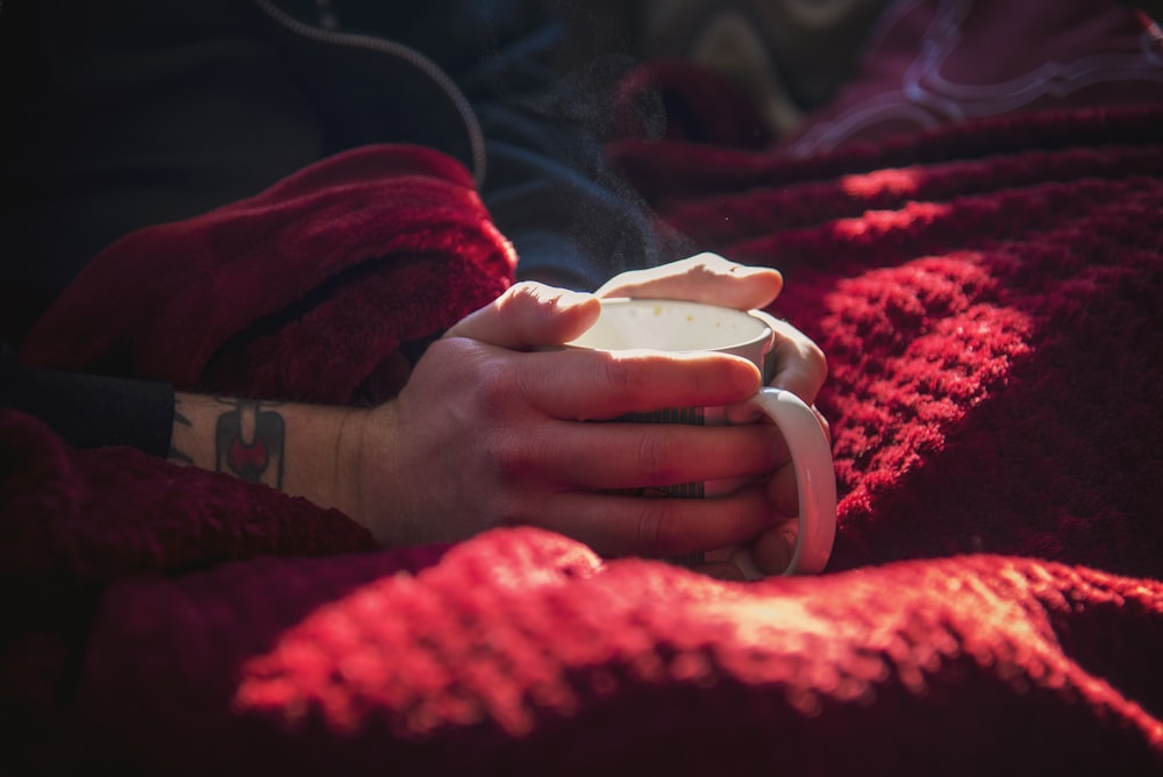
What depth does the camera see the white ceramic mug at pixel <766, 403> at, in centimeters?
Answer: 35.9
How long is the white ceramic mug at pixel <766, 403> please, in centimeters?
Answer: 11.0
